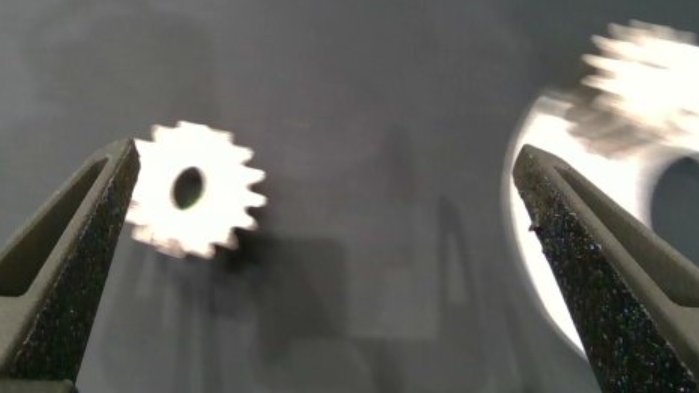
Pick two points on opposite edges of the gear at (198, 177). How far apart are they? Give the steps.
Physical span ≈ 4.1 cm
Edge pixels: (190, 252), (205, 126)
Apparent span = √((205 - 190)² + (252 - 126)²) = 127 px
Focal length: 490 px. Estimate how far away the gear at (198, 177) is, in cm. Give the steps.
Depth = focal length · physical span / apparent span = 490 · 4.1 / 127 = 15.8 cm
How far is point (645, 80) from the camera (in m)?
0.16
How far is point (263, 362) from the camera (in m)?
0.17
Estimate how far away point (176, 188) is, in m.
0.16
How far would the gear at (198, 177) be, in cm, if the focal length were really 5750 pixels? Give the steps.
Depth = focal length · physical span / apparent span = 5750 · 4.1 / 127 = 185.6 cm
